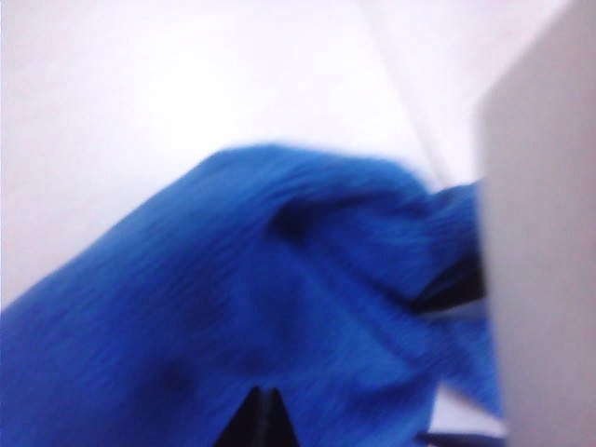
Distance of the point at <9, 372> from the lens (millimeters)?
Depth: 107 millimeters.
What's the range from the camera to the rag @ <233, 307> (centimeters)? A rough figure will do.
13 centimeters, roughly.
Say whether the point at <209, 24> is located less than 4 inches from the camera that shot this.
no
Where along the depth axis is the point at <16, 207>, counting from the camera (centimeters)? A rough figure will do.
Close to 12 centimeters.
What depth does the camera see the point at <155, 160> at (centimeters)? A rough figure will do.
The point at <155, 160> sits about 14 centimeters away.
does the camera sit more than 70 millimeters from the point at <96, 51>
yes
